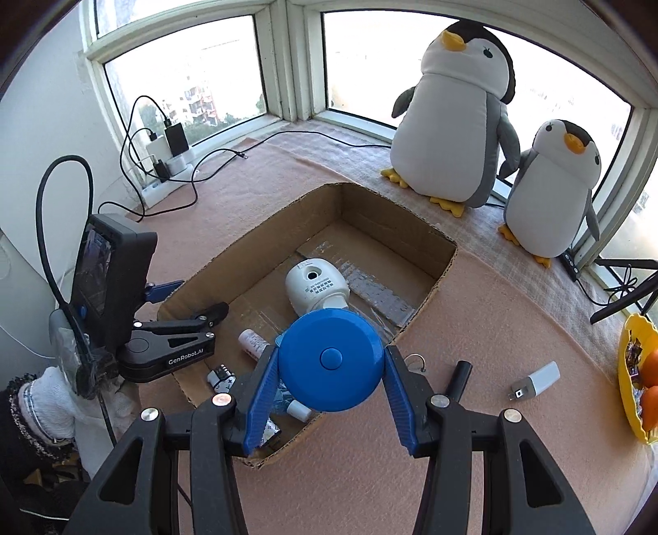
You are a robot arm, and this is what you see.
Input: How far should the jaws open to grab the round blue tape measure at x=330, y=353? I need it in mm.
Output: 47
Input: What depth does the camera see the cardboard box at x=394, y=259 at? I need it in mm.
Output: 290
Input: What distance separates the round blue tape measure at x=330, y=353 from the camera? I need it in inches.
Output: 4.3
